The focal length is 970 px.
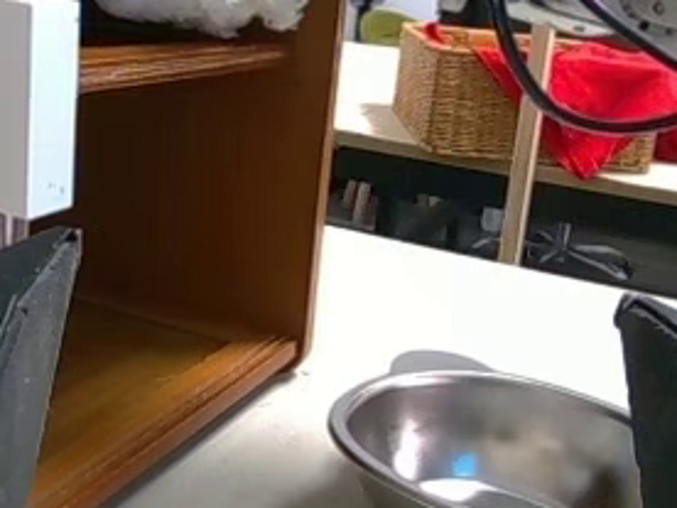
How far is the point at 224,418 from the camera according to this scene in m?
0.46

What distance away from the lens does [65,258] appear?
0.10m

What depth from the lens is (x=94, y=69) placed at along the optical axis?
0.32 m

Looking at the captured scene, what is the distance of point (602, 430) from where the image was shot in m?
0.42

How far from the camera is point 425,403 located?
42.8 centimetres

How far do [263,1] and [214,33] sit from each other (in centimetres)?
2.6

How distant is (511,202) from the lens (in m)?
0.96

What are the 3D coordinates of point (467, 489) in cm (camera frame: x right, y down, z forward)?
(5.5, 10.1, 42.0)

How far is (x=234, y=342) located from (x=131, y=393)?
74 millimetres

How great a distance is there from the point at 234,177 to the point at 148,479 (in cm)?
15.7

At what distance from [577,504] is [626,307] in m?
0.32

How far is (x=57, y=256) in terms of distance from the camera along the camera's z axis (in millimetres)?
97

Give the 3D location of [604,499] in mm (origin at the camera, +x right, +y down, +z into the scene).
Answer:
(109, 101, 405)

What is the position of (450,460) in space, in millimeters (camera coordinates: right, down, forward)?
(48, 90, 427)

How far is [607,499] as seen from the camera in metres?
0.41

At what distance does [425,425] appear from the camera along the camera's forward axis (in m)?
0.43
